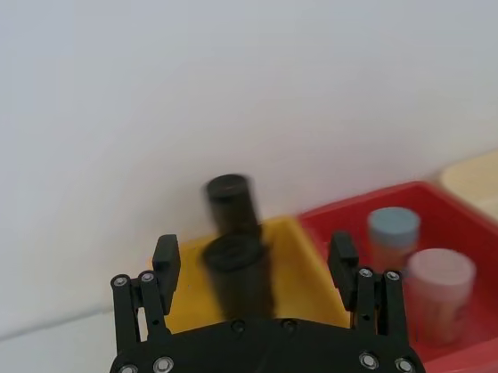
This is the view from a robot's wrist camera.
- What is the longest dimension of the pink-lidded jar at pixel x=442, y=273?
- About 3.5 inches.
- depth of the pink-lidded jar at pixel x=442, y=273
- About 11.9 inches.
